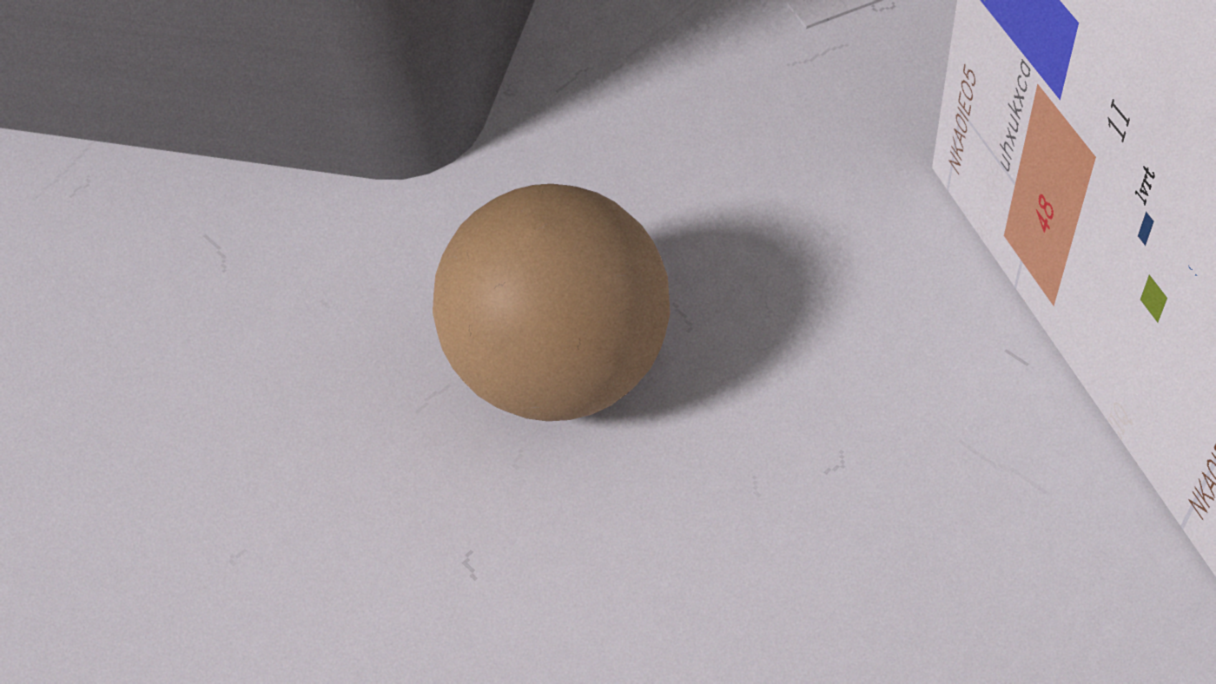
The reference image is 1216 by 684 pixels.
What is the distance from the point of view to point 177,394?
0.284 m

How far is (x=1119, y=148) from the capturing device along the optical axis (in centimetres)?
22.8

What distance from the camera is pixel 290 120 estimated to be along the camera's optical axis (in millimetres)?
304

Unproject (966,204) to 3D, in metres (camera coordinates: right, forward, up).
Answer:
(0.072, 0.291, 0.028)

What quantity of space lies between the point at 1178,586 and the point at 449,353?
13.0 cm

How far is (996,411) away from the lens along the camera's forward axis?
267 millimetres

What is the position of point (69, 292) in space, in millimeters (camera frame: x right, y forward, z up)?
(-112, 301, 10)

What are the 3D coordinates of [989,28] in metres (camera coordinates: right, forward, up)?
(0.068, 0.257, 0.056)

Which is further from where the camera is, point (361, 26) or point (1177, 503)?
point (361, 26)

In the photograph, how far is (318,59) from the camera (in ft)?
0.940

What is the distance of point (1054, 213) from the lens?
0.842 ft

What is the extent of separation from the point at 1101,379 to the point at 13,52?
0.230 metres

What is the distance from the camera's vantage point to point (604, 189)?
1.005ft

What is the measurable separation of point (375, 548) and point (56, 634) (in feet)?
0.188

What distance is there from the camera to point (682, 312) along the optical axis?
0.938ft

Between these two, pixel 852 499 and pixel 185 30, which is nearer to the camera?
pixel 852 499

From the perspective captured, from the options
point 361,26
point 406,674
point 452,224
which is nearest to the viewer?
point 406,674

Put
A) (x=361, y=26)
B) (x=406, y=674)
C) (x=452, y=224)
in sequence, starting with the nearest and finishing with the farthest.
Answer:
1. (x=406, y=674)
2. (x=361, y=26)
3. (x=452, y=224)

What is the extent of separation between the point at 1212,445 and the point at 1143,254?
0.032m

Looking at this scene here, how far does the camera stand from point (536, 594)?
0.253 metres

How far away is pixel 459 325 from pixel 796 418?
0.066 metres
